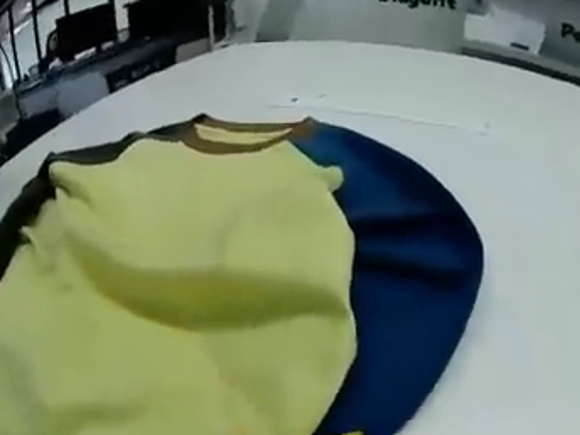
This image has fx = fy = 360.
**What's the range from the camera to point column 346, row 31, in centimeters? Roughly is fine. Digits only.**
66

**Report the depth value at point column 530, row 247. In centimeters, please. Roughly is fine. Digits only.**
20

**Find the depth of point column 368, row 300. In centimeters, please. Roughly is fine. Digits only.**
17

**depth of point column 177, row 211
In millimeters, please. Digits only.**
211

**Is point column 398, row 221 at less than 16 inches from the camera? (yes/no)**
yes

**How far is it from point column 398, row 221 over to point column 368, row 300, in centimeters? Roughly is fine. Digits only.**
6

